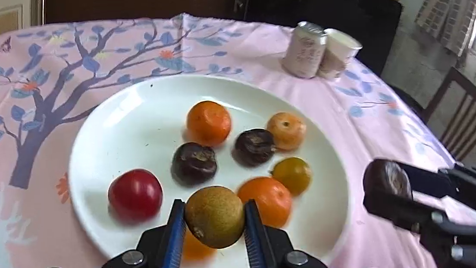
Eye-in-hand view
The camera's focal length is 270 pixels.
Suppose a depth sensor read the yellow-brown pear at column 215, row 222 as exactly as far away as the can at column 307, row 55, and the reading for the can at column 307, row 55 was accurate. Was the reading for the yellow-brown pear at column 215, row 222 too low or too high?
[A] too high
[B] too low
Answer: A
If the yellow-brown pear at column 215, row 222 were slid straight toward the can at column 307, row 55, would it move right or left across the image?
[A] right
[B] left
Answer: A
For a person standing where the camera is and facing the same way, which hand, right or left, is farther from the white plate at column 114, row 122?
[A] left
[B] right
Answer: B
Would moving the paper cup at column 340, row 53 a bit to the right, as the camera sees it, bring it sideways closer to the yellow-brown pear at column 215, row 222?
[A] no
[B] yes
Answer: A
